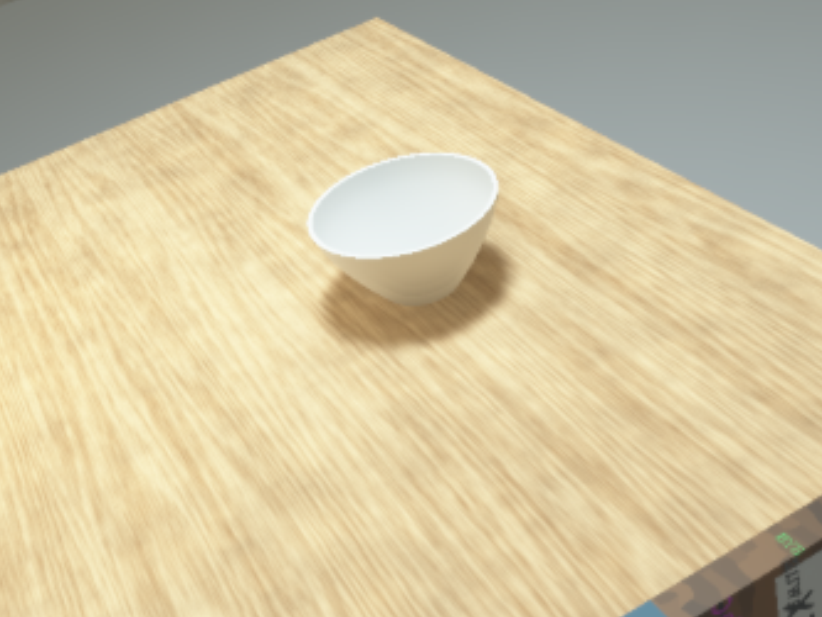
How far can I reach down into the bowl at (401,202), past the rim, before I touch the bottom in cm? 9
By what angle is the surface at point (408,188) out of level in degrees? 63
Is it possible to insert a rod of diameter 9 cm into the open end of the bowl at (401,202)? Yes.
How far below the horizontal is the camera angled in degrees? 34
